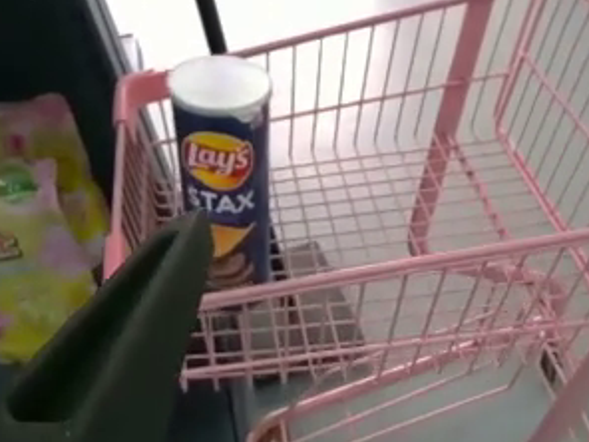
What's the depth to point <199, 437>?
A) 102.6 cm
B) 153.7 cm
A)
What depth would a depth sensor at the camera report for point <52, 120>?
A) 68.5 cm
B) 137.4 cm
A)
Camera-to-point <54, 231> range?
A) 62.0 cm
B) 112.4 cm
A)
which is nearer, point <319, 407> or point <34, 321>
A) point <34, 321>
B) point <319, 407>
A)
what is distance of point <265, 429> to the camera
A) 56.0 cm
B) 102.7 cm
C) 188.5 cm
B)
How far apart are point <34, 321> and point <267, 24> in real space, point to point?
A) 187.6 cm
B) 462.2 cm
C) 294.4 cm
A)
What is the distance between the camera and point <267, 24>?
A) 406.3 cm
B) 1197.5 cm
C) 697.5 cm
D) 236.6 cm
D)
